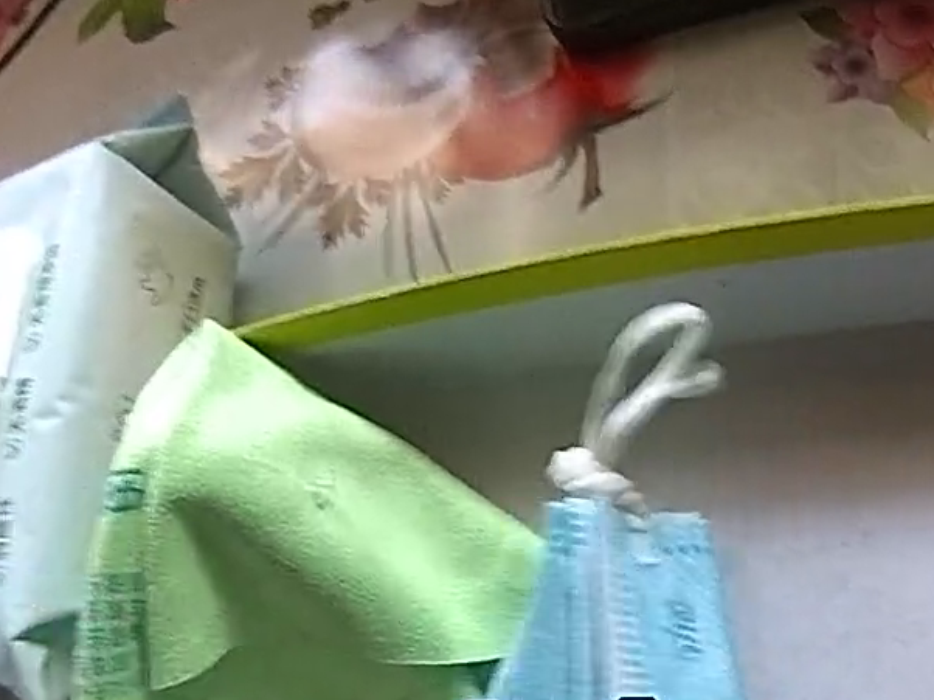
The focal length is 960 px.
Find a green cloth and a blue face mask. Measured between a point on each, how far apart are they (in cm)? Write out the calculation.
Green cloth: pixel (286, 575), depth: about 16.1 cm
Blue face mask: pixel (622, 616), depth: about 14.2 cm
Offset in the image plane: about 5.7 cm
Depth offset = 16.1 - 14.2 = 1.9 cm
Total distance = sqrt(offset in the image plane^2 + depth offset^2) = sqrt(5.7^2 + 1.9^2) = 6.0 cm
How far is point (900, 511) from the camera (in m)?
0.159
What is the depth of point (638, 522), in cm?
15.0
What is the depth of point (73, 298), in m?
0.173
